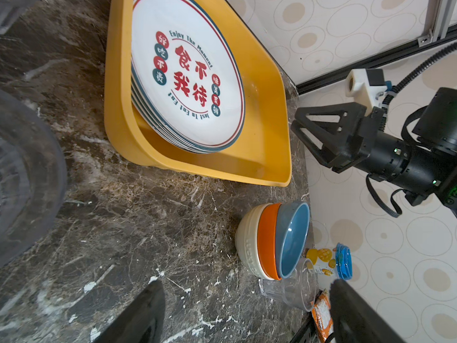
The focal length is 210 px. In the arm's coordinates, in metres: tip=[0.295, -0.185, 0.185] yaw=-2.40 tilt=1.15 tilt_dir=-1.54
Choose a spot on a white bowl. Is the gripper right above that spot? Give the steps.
White bowl: pixel (246, 238)
Where the gripper would land: (77, 268)
Offset right in the image ≈ 0.201 m
Offset up in the image ≈ 0.024 m
Image right, in the arm's axes = (cos(yaw), sin(yaw)) = (cos(-2.40), sin(-2.40)) = (-0.737, -0.675)
Image up, in the arm's axes = (-sin(yaw), cos(yaw)) = (0.675, -0.737)
Move = offset right × image right + offset up × image up = 0.201 × (-0.737, -0.675) + 0.024 × (0.675, -0.737) = (-0.132, -0.153) m
Target = tip + move = (0.295, -0.185) + (-0.132, -0.153) = (0.163, -0.338) m
Distance to move = √((-0.132)² + (-0.153)²) = 0.202 m
Lined up (within 0.02 m)? 0.202 ≥ 0.02, so no
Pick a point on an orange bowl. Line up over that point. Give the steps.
Orange bowl: pixel (267, 223)
Where the gripper would land: (77, 268)
Offset right in the image ≈ 0.205 m
Offset up in the image ≈ 0.044 m
Image right, in the arm's axes = (cos(yaw), sin(yaw)) = (cos(-2.40), sin(-2.40)) = (-0.737, -0.675)
Image up, in the arm's axes = (-sin(yaw), cos(yaw)) = (0.675, -0.737)
Move = offset right × image right + offset up × image up = 0.205 × (-0.737, -0.675) + 0.044 × (0.675, -0.737) = (-0.121, -0.171) m
Target = tip + move = (0.295, -0.185) + (-0.121, -0.171) = (0.174, -0.356) m
Distance to move = √((-0.121)² + (-0.171)²) = 0.209 m
Lined up before the move (within 0.02 m)? 0.209 ≥ 0.02, so no
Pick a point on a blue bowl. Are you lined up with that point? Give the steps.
Blue bowl: pixel (292, 215)
Where the gripper would land: (77, 268)
Offset right in the image ≈ 0.216 m
Offset up in the image ≈ 0.053 m
Image right, in the arm's axes = (cos(yaw), sin(yaw)) = (cos(-2.40), sin(-2.40)) = (-0.737, -0.675)
Image up, in the arm's axes = (-sin(yaw), cos(yaw)) = (0.675, -0.737)
Move = offset right × image right + offset up × image up = 0.216 × (-0.737, -0.675) + 0.053 × (0.675, -0.737) = (-0.123, -0.185) m
Target = tip + move = (0.295, -0.185) + (-0.123, -0.185) = (0.172, -0.370) m
Distance to move = √((-0.123)² + (-0.185)²) = 0.222 m
Lined up (within 0.02 m)? 0.222 ≥ 0.02, so no
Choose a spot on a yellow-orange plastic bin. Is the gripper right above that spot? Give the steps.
Yellow-orange plastic bin: pixel (256, 162)
Where the gripper would land: (77, 268)
Offset right in the image ≈ 0.297 m
Offset up in the image ≈ 0.174 m
Image right, in the arm's axes = (cos(yaw), sin(yaw)) = (cos(-2.40), sin(-2.40)) = (-0.737, -0.675)
Image up, in the arm's axes = (-sin(yaw), cos(yaw)) = (0.675, -0.737)
Move = offset right × image right + offset up × image up = 0.297 × (-0.737, -0.675) + 0.174 × (0.675, -0.737) = (-0.101, -0.329) m
Target = tip + move = (0.295, -0.185) + (-0.101, -0.329) = (0.194, -0.514) m
Distance to move = √((-0.101)² + (-0.329)²) = 0.344 m
Lined up (within 0.02 m)? 0.344 ≥ 0.02, so no
